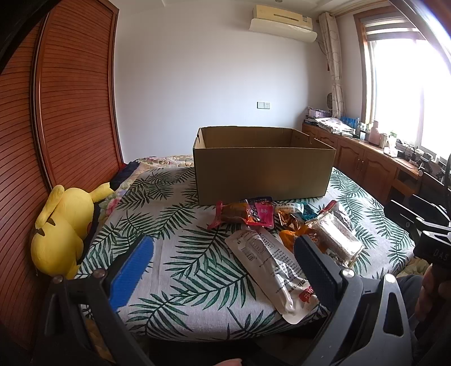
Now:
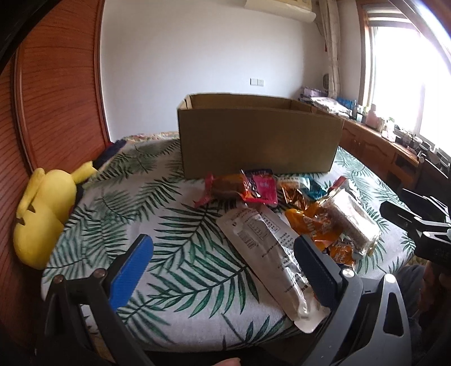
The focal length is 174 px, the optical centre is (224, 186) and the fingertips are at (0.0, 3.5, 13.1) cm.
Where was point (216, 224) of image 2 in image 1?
[224, 242]
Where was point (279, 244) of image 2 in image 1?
[272, 257]
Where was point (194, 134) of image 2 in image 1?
[206, 169]
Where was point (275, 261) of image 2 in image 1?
[269, 269]
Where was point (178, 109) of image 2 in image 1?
[193, 148]
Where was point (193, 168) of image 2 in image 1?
[206, 197]
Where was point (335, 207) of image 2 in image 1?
[321, 228]
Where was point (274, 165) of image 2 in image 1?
[275, 192]
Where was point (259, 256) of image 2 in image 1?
[257, 266]
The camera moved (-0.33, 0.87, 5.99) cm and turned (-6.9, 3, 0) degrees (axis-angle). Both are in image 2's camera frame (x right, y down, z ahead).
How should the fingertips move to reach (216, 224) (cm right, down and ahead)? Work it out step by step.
In image 1: (224, 242)
Lens distortion: small
Corrected for the turn = (224, 242) rotated by (6.9, -3, 0) degrees = (215, 220)
Parallax in y = 220 − 224 = -4 px, too small to triangulate
Estimated depth ≈ 21.5 cm
Right of the camera = (x − centre x) × depth ÷ focal length = (216 − 224) × 21.5 ÷ 174 = -1.0 cm
Down from the camera = (y − centre y) × depth ÷ focal length = (224 − 186) × 21.5 ÷ 174 = 4.7 cm
From the fingertips = (right, down, depth) − fingertips = (-1.0, 4.7, 21.5) − (0.0, 3.5, 13.1) = (-1.0, 1.2, 8.4) cm
Would closing now pinch that exact spot? no
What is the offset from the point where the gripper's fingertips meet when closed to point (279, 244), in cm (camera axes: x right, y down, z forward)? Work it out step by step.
In image 1: (272, 257)
Lens distortion: small
Corrected for the turn = (272, 257) rotated by (6.9, -3, 0) degrees = (261, 233)
Parallax in x = 261 − 279 = -18 px
Pixels from centre = 261 − 224 = 37 px
Depth = (focal length × move right − pixels from centre × move ahead) ÷ parallax = (174 × (-0.33) − 37 × 5.99) ÷ (-18) = (-57.42 − 221.63) ÷ (-18) = -279.05 ÷ (-18) = 15.5 cm
Right of the camera ≈ 5.3 cm
Down from the camera ≈ 5.5 cm
From the fingertips = (right, down, depth) − fingertips = (5.3, 5.5, 15.5) − (0.0, 3.5, 13.1) = (5.3, 2.0, 2.4) cm
Would closing now pinch that exact spot? no
